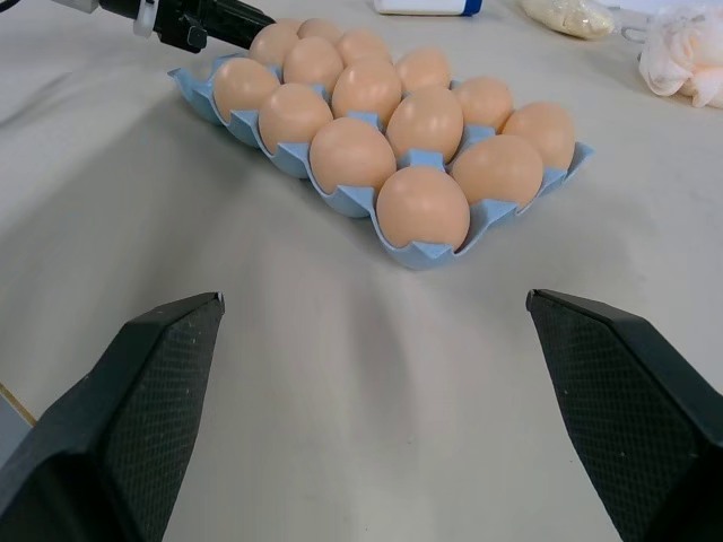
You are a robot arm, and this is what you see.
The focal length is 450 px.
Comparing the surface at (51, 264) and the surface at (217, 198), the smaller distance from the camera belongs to the surface at (51, 264).
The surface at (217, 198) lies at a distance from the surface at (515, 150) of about 163 mm.
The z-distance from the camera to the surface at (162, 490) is 68 mm.
